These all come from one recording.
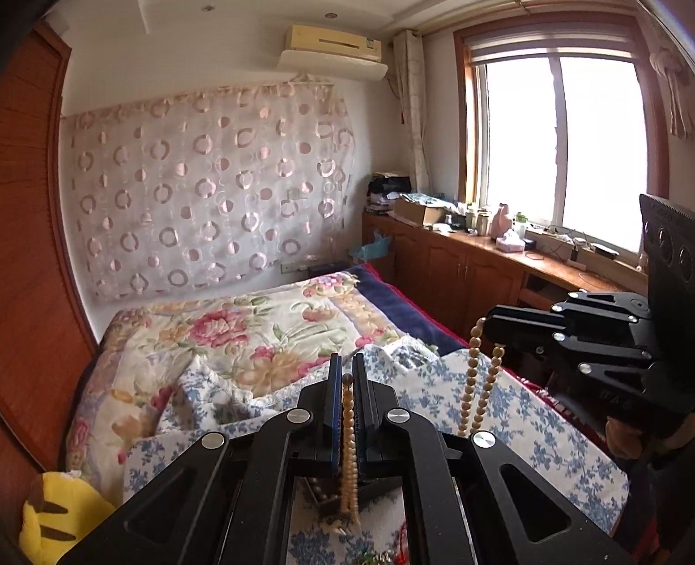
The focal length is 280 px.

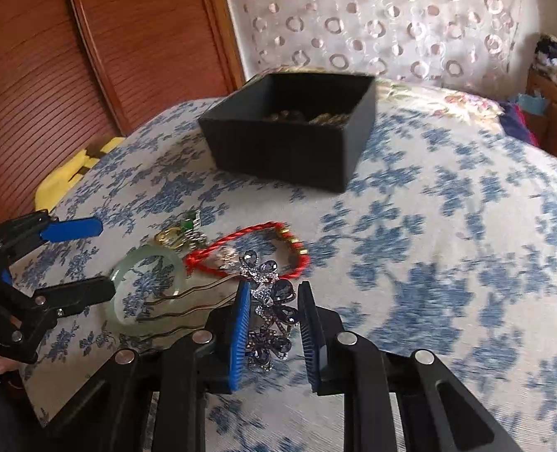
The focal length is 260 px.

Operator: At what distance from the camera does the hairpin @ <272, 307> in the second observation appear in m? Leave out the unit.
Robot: 0.12
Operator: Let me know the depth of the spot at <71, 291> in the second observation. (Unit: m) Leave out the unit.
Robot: 0.11
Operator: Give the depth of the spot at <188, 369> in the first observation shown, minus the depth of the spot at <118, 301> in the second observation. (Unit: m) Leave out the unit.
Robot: 0.65
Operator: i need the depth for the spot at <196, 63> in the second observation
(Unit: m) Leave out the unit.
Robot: 1.02
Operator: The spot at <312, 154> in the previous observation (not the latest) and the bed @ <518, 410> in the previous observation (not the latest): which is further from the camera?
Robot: spot at <312, 154> in the previous observation (not the latest)
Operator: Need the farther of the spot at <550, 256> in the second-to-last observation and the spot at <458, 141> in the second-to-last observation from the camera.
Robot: spot at <458, 141> in the second-to-last observation
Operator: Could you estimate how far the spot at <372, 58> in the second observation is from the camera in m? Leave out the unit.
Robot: 1.58
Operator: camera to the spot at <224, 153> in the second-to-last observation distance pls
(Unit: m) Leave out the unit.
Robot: 1.68
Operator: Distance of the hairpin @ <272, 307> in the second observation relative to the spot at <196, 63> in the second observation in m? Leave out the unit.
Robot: 1.29
